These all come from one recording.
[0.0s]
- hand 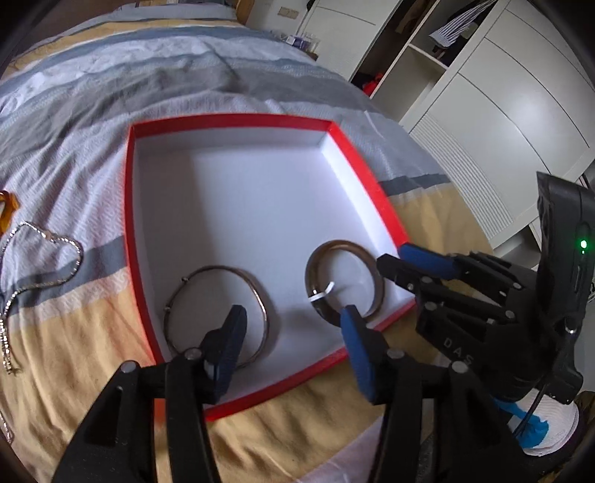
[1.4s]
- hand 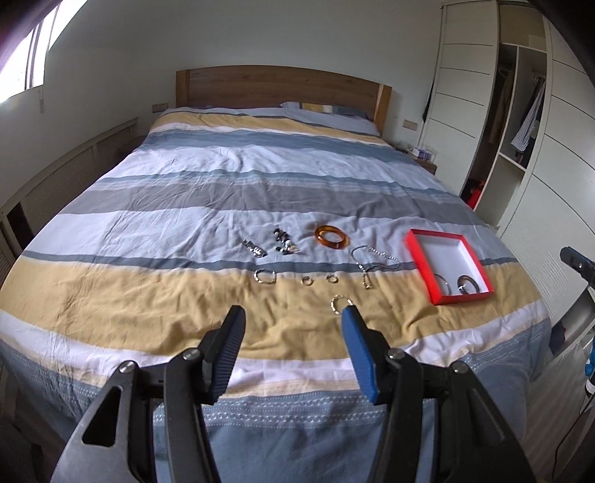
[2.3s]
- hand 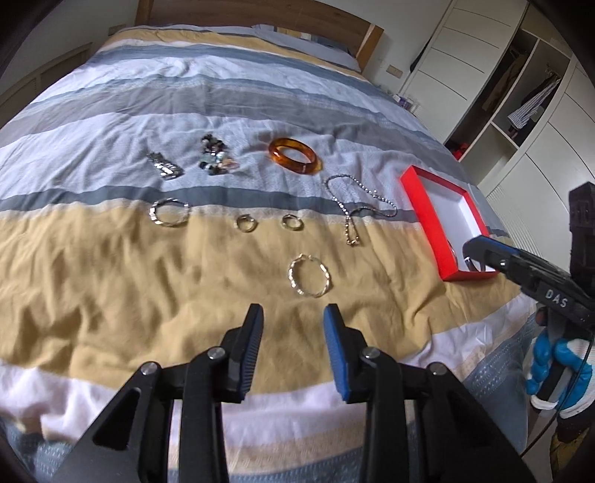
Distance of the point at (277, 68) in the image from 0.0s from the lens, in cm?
38.3
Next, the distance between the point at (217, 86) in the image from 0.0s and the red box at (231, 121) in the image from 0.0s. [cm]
14.6
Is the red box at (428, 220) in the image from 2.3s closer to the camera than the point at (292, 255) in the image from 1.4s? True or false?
True
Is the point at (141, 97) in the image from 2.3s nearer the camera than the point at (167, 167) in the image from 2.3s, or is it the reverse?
point at (167, 167) in the image from 2.3s
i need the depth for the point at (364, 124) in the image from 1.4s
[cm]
155.0
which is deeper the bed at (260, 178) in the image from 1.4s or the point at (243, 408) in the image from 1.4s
bed at (260, 178) in the image from 1.4s
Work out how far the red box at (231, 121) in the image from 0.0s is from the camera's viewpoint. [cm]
17.5
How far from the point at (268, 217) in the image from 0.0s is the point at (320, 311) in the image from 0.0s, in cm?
8.5
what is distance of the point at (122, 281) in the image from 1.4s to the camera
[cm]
34.1
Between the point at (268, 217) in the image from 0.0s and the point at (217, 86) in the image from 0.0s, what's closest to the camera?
point at (268, 217) in the image from 0.0s
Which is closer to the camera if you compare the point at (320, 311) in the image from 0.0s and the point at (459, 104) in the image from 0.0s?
point at (320, 311) in the image from 0.0s
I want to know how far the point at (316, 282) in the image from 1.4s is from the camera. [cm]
41.8
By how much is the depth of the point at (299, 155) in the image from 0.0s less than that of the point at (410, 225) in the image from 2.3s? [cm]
7.6
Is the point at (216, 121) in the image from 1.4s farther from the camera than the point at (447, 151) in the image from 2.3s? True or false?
True
